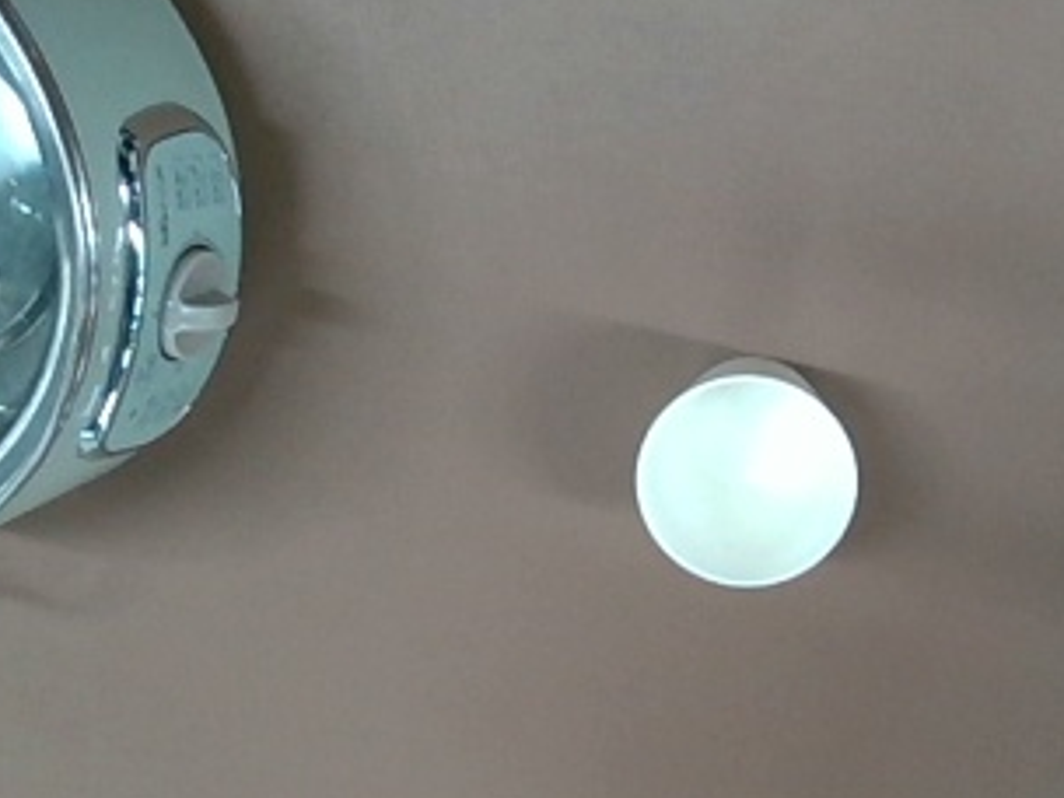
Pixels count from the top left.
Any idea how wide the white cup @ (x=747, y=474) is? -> 7.3 centimeters
